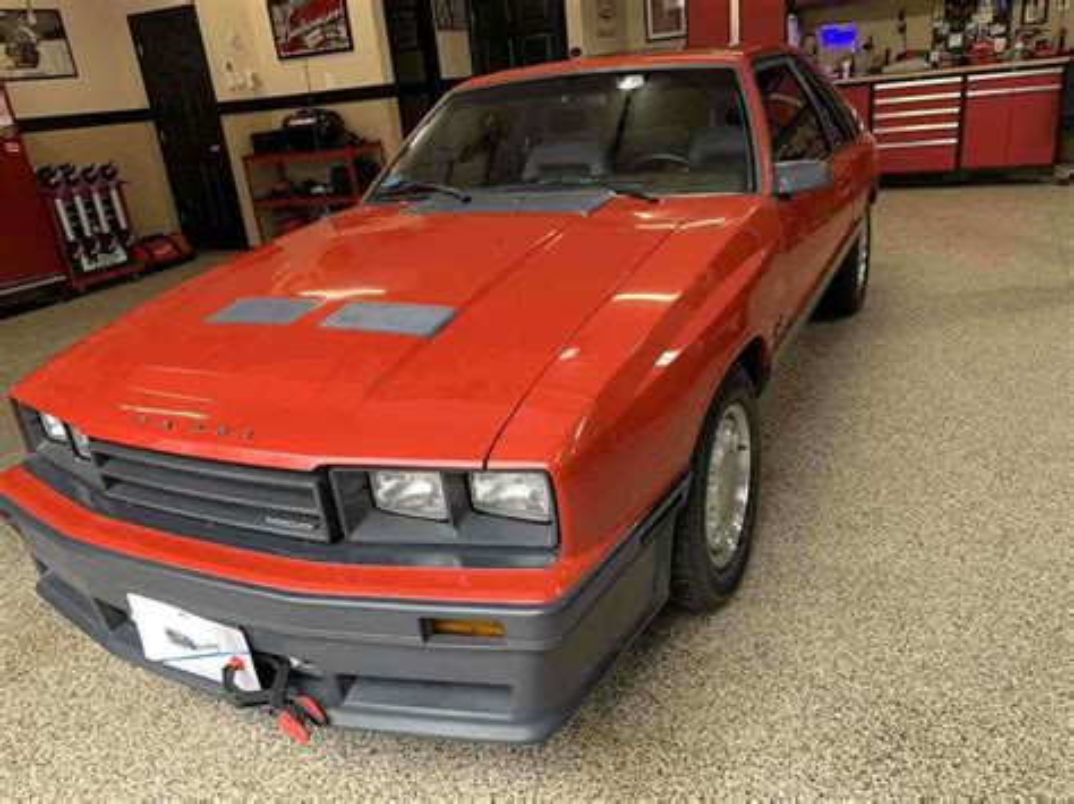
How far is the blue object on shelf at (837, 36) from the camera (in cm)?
770.7
